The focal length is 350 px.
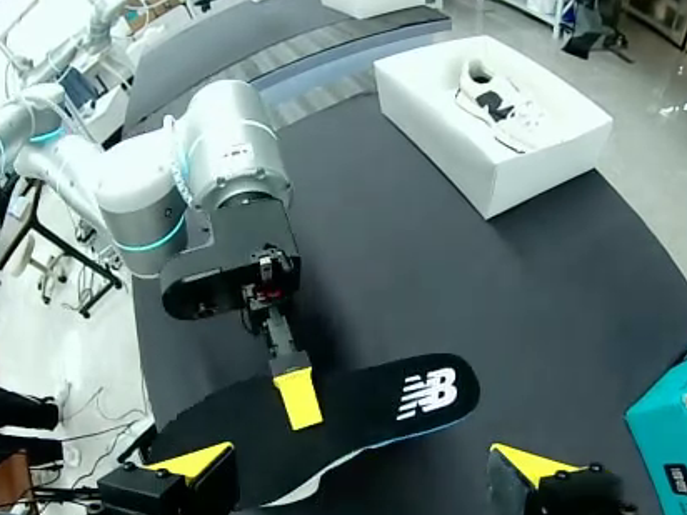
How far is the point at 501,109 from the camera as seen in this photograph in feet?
2.046

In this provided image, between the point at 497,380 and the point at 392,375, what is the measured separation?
271 millimetres

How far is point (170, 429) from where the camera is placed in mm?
202

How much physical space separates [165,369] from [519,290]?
2.033ft

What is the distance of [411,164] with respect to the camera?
0.665 metres

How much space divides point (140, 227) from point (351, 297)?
0.331m

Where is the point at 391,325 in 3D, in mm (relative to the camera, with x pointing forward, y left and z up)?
(507, -70, -101)

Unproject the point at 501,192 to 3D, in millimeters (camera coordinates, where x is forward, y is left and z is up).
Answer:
(509, -244, 111)

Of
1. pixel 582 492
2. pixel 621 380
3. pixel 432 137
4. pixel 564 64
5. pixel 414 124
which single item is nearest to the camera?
pixel 582 492

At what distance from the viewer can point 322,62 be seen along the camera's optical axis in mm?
1071

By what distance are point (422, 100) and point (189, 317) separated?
0.504m

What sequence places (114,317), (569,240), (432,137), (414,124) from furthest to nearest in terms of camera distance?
(114,317)
(414,124)
(432,137)
(569,240)

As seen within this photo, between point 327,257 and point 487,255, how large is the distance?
0.265 meters

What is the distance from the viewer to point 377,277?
554 millimetres

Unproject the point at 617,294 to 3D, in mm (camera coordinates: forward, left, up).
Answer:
(447, -451, -38)

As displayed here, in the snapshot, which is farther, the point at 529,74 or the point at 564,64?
the point at 564,64

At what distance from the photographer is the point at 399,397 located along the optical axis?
23.6cm

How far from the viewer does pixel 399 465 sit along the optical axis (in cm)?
40.2

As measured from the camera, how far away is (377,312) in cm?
52.3

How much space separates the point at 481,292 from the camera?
0.503 metres

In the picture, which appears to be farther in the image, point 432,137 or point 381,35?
point 381,35

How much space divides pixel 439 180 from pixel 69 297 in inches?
97.70
